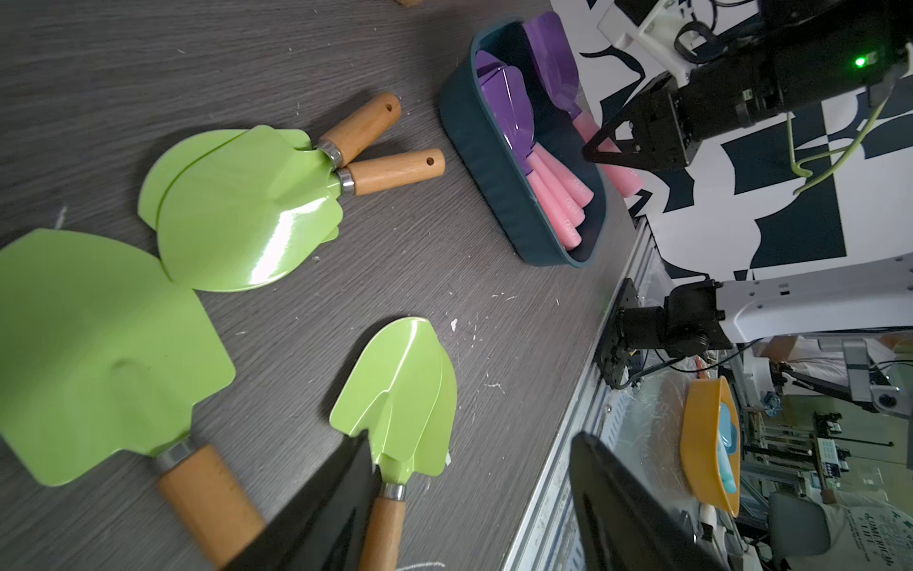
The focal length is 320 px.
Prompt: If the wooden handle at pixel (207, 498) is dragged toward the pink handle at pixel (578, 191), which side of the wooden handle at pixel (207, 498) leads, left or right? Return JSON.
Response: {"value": "right"}

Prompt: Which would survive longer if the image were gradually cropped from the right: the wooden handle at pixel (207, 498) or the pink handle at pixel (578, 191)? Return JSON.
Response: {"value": "the wooden handle"}

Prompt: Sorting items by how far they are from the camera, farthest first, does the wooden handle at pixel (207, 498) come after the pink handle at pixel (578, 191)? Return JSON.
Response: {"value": "yes"}

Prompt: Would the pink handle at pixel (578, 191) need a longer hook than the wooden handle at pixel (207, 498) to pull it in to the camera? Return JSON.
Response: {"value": "yes"}

